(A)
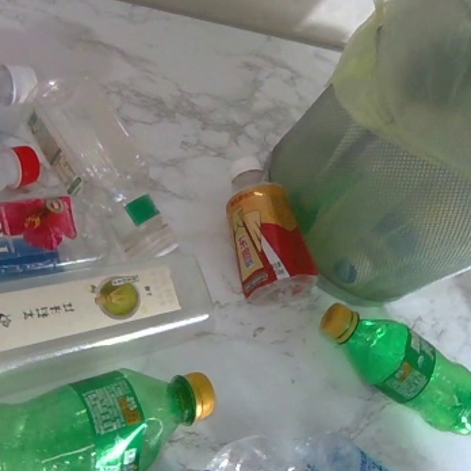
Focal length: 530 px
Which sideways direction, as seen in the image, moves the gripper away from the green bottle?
Left.

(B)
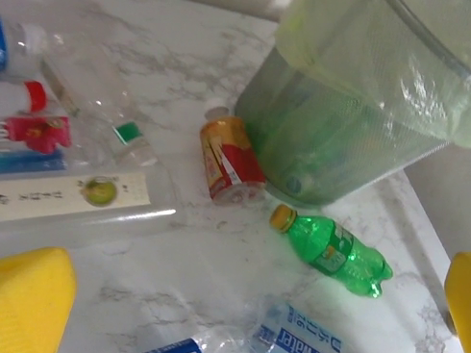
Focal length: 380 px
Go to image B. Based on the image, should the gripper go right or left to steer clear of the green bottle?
Left.

